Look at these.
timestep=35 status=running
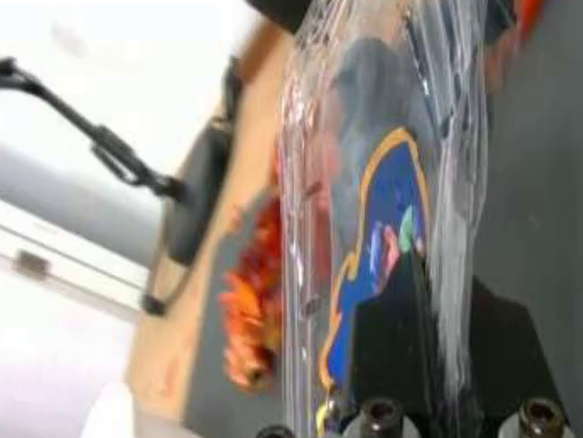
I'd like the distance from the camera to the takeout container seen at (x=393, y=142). Looks like 5.2 inches.
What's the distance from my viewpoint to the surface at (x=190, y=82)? Depth: 33.5 inches.
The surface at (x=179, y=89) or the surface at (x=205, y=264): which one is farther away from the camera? The surface at (x=179, y=89) is further.
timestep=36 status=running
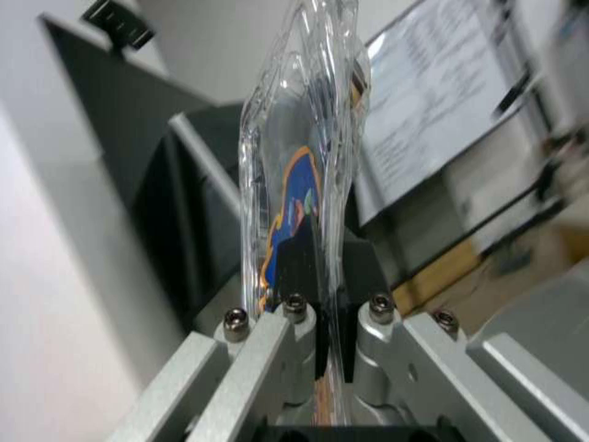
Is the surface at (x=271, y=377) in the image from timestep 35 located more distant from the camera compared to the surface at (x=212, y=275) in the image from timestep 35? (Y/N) N
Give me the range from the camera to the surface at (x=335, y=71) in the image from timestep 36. I'd say 5.0 inches.
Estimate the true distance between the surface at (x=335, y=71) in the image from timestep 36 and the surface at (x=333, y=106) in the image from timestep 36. Close to 0.4 inches.
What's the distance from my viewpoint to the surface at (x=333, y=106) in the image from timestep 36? 5.0 inches.
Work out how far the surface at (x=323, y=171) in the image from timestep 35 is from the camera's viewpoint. Roughly 6.1 inches.
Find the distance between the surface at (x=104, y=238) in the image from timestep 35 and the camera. Depth: 42.0 inches.
